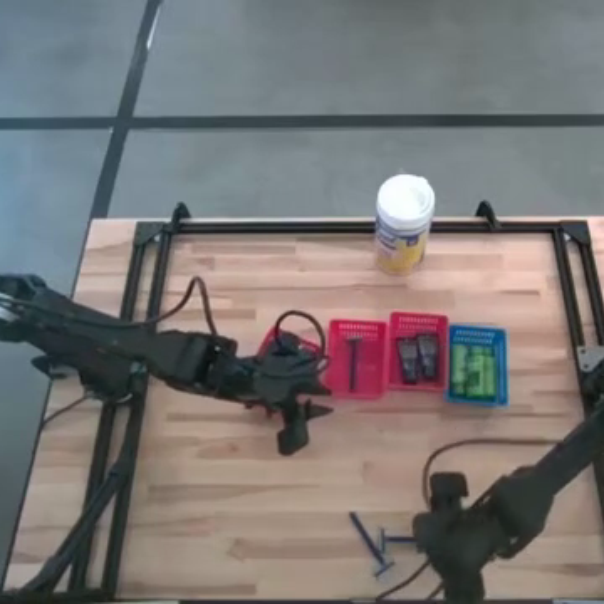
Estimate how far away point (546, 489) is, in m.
0.671
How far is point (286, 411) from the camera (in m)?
0.794
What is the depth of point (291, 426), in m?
0.763
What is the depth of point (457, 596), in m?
0.772
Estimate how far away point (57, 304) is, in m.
0.663
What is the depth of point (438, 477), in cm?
86.4
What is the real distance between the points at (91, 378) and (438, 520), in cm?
59.8
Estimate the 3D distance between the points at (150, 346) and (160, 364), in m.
0.028
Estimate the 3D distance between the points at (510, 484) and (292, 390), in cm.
31.7
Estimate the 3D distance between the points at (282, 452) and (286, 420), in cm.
4.6
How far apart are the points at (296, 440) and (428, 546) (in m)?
0.251
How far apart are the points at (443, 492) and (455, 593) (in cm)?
14.1
